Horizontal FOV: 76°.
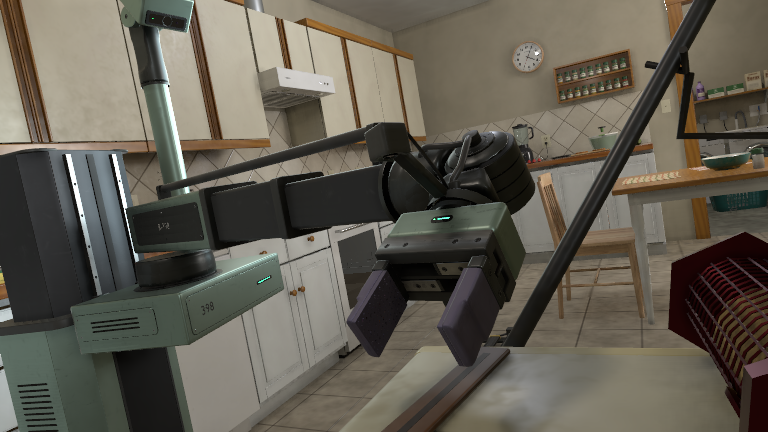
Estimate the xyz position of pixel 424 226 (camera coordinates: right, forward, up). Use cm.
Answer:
(3.1, 38.0, -0.8)

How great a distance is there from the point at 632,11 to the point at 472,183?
15.946 feet

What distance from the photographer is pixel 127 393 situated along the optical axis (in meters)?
0.957

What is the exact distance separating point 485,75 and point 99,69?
12.556ft

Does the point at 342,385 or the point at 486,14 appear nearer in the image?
the point at 342,385

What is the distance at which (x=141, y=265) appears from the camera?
2.914ft

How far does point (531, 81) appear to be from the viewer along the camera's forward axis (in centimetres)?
484.2

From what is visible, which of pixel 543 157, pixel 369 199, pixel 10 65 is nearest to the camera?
pixel 369 199

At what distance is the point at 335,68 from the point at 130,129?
6.126ft

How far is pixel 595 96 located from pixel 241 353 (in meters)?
3.980

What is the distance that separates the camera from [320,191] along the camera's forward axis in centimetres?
57.2

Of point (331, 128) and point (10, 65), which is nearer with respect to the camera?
point (10, 65)

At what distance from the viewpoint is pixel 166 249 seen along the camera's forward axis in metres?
0.856

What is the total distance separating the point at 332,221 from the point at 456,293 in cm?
28.0

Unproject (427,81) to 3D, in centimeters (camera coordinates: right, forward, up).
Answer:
(47.4, 533.2, 146.6)

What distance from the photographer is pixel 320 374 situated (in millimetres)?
2771

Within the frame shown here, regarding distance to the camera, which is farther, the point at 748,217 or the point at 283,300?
the point at 748,217

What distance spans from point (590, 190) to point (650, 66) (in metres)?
0.161

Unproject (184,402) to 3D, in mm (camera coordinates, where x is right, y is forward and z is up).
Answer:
(-450, 1102, -420)

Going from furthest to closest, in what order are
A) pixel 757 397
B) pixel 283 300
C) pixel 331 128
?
pixel 331 128
pixel 283 300
pixel 757 397

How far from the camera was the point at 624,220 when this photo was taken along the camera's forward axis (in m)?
4.086

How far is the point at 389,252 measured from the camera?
37.4 cm

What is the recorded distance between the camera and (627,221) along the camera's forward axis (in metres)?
4.076
